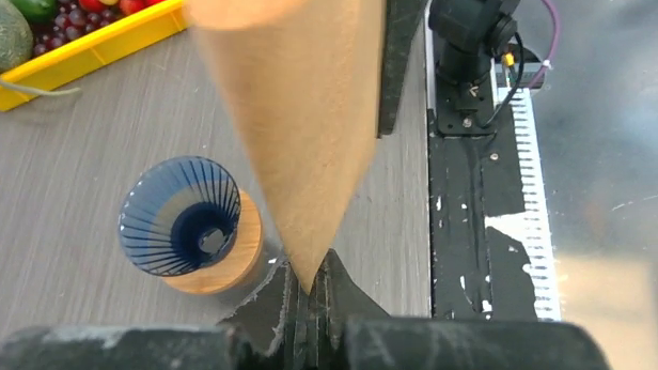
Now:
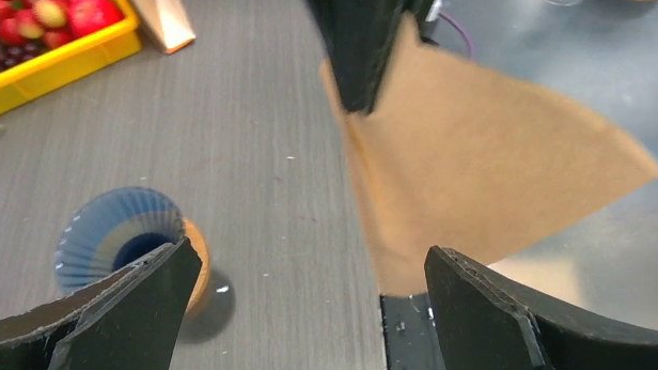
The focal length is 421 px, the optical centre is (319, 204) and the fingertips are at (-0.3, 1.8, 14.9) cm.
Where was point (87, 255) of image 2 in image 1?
[147, 219]
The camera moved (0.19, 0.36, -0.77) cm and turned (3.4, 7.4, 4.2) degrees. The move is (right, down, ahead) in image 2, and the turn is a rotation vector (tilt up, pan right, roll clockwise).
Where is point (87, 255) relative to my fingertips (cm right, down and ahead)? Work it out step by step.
Match in image 1: (147, 219)
Lens distortion: small
With the camera's turn undone = (147, 219) rotated by (-3.4, -7.4, -4.2) degrees = (81, 261)
Disparity in x = 81 - 87 = -6 px, too small to triangulate
Estimated depth ≈ 31.8 cm
Right of the camera ≈ -17.7 cm
Down from the camera ≈ 3.9 cm
From the fingertips = (right, down, depth) - fingertips = (-17.7, 3.9, 31.8) - (-0.3, 1.8, 14.9) = (-17.4, 2.1, 16.9) cm
Between the fingers? no
